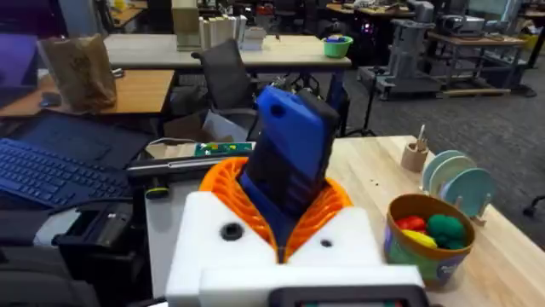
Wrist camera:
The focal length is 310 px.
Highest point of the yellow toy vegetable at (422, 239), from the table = 8.7 cm.
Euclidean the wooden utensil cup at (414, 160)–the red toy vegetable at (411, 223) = 30.1 cm.
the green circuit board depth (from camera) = 84.6 cm.
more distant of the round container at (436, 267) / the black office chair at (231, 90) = The black office chair.
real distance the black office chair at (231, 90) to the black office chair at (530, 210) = 206.3 cm.
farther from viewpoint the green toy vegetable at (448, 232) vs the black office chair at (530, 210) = The black office chair.
